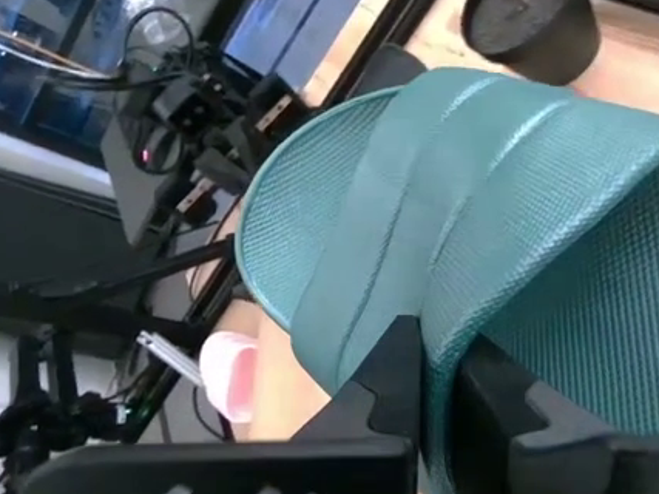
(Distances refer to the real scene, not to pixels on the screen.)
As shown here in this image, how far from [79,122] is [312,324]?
377.7cm

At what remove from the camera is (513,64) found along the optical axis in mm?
462

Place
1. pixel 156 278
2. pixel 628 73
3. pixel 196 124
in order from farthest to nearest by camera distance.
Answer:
pixel 156 278 → pixel 196 124 → pixel 628 73

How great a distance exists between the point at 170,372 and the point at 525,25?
81.2 centimetres

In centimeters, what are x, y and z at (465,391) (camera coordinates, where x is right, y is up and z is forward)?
(2.1, -2.2, 7.5)

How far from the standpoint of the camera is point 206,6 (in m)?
1.01

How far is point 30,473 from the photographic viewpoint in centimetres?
80.3

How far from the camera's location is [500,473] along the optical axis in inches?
2.35

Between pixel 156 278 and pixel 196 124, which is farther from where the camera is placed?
pixel 156 278

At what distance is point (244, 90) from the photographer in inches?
21.45

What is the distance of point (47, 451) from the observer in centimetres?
84.8

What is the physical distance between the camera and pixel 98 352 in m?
3.15

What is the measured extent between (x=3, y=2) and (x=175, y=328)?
2859 mm

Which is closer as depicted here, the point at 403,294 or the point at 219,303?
the point at 403,294

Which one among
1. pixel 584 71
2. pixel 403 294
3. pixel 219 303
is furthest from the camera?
pixel 219 303

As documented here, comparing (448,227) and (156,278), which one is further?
(156,278)

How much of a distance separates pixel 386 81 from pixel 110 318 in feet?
1.81

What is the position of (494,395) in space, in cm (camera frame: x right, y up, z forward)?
(2.3, -2.1, 6.7)

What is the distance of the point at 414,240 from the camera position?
111 mm

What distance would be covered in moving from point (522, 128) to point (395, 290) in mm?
44

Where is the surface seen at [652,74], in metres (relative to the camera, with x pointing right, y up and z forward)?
(0.291, 0.156, 0.422)

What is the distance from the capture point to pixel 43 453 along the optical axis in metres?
0.84

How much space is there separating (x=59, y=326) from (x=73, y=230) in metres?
2.62
